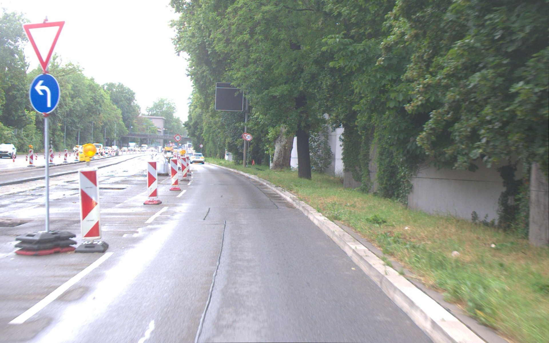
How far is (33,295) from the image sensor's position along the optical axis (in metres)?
10.6

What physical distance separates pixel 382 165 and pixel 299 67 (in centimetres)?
1159

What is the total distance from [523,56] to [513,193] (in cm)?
1114

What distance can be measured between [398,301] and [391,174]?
23.6m

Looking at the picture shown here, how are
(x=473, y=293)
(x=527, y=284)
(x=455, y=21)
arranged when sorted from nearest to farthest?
(x=473, y=293) < (x=527, y=284) < (x=455, y=21)

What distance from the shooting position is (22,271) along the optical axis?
1264cm

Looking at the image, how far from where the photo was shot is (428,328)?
840cm

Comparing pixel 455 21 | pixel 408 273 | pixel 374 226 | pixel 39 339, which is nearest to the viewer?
pixel 39 339

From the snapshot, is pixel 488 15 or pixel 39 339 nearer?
pixel 39 339

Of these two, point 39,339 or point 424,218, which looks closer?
point 39,339

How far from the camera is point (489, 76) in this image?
12.9 meters

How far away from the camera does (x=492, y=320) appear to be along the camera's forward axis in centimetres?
772

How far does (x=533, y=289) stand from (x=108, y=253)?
716 cm

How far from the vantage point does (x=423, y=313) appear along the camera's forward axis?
8.88 meters

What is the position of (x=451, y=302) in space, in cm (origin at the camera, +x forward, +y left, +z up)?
(932, -170, -127)

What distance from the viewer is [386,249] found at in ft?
47.7

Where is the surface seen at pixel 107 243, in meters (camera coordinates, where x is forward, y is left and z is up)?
(14.94, 2.52, -1.15)

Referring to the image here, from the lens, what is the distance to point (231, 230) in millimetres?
19108

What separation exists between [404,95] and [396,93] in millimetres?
3274

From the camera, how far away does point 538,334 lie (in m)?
7.22

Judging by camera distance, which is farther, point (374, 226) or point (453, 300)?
point (374, 226)

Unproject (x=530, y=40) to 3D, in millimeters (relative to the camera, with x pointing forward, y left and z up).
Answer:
(12196, -3208, 1581)

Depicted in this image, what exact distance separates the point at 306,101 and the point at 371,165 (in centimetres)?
819
